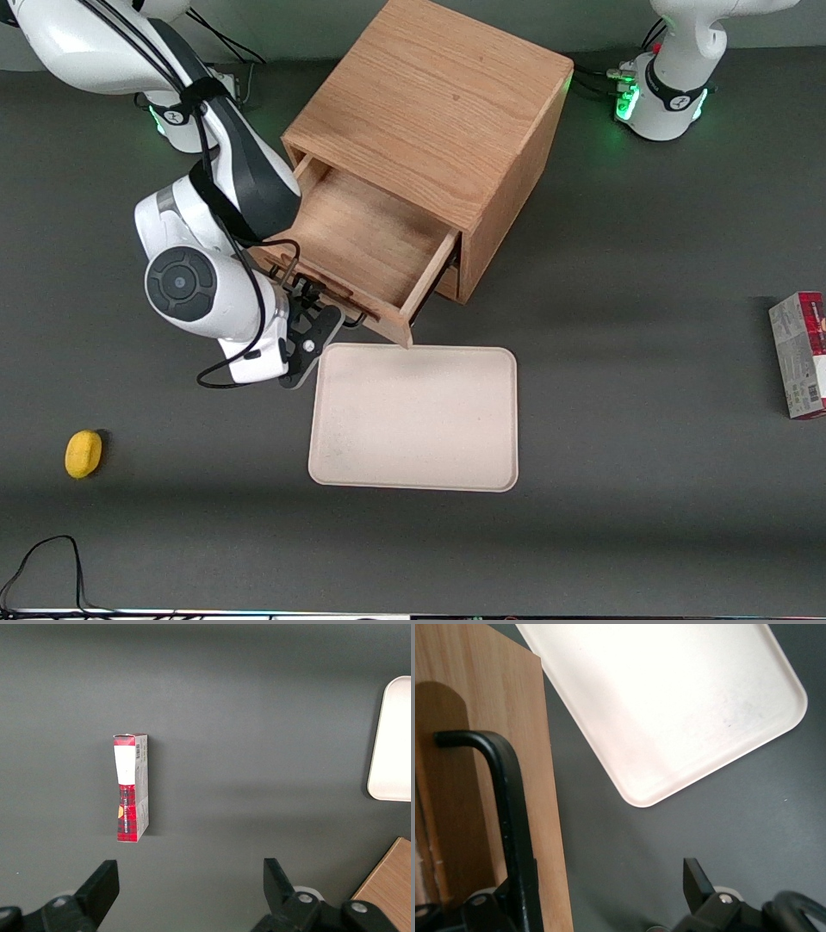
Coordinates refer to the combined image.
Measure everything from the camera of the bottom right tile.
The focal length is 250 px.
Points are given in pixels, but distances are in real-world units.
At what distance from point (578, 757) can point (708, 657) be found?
230mm

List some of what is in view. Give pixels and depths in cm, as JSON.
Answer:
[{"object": "handle", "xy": [512, 810], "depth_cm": 10.3}]

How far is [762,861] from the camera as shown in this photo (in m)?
0.356

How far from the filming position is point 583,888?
0.429m

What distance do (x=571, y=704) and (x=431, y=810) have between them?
291 mm

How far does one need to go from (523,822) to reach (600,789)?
27.8 cm

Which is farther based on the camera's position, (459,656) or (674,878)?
(674,878)

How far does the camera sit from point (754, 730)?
327 mm

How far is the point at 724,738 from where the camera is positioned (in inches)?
13.24

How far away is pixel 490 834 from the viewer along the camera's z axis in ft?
0.454

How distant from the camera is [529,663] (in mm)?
191

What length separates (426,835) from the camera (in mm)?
104

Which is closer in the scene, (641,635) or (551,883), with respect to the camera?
(551,883)

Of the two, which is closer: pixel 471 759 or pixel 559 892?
pixel 471 759

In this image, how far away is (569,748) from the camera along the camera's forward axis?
386 millimetres

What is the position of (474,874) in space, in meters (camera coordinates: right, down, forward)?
(-0.076, 0.049, 0.125)

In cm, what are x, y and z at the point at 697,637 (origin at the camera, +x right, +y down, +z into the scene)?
(9.7, -18.4, 32.0)

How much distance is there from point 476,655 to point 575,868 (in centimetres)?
36.5
